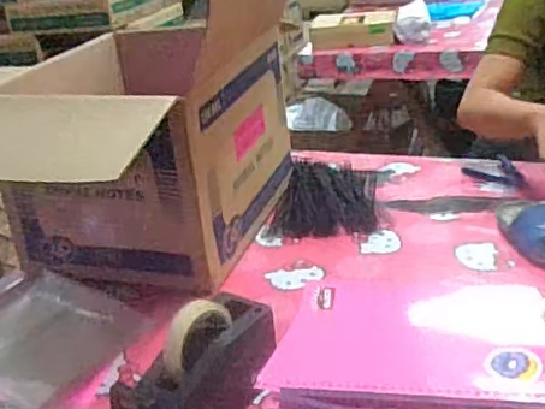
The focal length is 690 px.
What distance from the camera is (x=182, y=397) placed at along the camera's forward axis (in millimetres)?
699

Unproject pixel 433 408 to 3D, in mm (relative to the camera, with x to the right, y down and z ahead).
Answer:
(115, 146, 508)

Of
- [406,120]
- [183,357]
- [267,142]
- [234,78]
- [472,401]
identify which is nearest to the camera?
[472,401]

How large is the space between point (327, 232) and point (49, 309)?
0.45 meters

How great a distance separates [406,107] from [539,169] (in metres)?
1.53

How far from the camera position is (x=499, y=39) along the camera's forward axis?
1.34m

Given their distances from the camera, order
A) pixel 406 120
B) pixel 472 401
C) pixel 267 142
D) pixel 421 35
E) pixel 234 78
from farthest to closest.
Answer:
1. pixel 406 120
2. pixel 421 35
3. pixel 267 142
4. pixel 234 78
5. pixel 472 401

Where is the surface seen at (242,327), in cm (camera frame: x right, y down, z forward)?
(-3.3, 13.4, 75.2)

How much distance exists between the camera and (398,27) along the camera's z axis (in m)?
2.31

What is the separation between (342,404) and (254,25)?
67.0 cm

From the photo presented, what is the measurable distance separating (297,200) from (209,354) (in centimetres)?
50.4

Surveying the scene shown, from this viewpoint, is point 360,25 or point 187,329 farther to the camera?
point 360,25

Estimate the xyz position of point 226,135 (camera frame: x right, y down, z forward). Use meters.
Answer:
(-0.068, -0.102, 1.010)

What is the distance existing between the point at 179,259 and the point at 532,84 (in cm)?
83.1

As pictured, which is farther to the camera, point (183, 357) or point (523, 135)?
point (523, 135)

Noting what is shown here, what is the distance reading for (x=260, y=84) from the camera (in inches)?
44.58

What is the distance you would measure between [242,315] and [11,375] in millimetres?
327

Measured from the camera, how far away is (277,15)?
112.3 cm

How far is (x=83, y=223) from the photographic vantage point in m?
1.03

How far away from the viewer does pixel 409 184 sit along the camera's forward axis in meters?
1.26

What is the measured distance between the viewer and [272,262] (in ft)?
3.47

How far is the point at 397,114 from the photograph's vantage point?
2768 millimetres

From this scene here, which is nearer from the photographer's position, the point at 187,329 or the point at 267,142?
the point at 187,329
